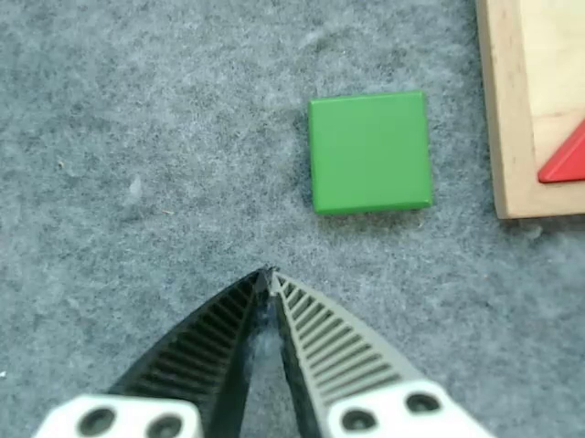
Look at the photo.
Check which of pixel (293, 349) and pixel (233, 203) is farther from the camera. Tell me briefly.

pixel (233, 203)

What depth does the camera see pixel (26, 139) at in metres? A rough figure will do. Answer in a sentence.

The camera is 0.14 m from pixel (26, 139).

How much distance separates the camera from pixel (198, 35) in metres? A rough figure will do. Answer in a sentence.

It's roughly 0.14 m from the lens.

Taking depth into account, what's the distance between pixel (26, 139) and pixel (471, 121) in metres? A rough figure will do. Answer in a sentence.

It's about 0.15 m.

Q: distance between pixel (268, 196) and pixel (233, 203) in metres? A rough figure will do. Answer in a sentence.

The distance is about 0.01 m.

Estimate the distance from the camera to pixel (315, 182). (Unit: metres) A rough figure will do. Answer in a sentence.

The camera is 0.12 m from pixel (315, 182).

